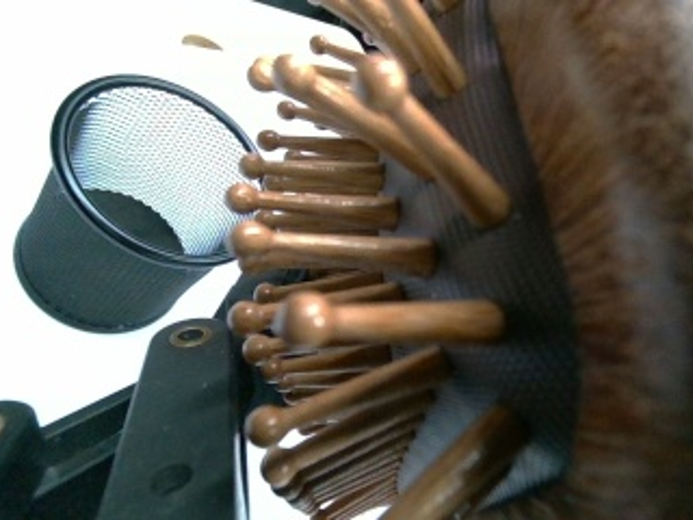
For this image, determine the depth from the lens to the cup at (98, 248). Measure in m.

The camera is 0.191 m from the cup at (98, 248).

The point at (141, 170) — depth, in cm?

It's roughly 26.0 cm from the lens.

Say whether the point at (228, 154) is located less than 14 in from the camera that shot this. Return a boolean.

True

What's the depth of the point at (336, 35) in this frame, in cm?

That's 57.3 cm.

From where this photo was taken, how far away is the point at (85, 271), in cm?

Approximately 20.9 cm.

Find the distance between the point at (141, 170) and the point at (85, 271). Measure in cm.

7.4 cm

